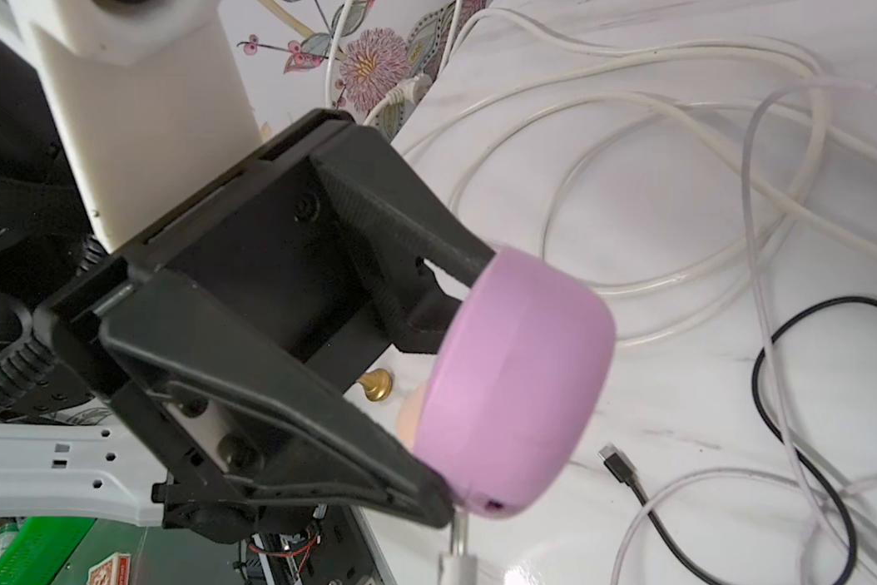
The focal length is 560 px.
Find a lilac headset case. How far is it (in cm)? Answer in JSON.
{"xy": [528, 347], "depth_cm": 9.1}
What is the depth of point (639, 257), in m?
0.393
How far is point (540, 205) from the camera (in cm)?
46.6
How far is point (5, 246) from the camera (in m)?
0.161
